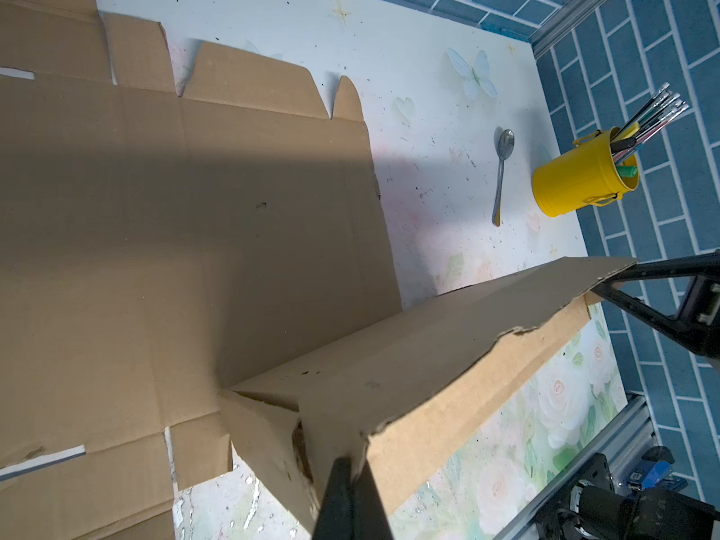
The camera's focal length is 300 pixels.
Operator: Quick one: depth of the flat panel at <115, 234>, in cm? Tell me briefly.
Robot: Estimated at 24.2 cm.
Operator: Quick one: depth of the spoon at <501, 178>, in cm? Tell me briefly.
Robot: Estimated at 52.9 cm.
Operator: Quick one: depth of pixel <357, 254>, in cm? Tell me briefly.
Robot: Estimated at 35.4 cm.
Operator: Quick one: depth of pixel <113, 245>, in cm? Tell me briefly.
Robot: Estimated at 24.0 cm.
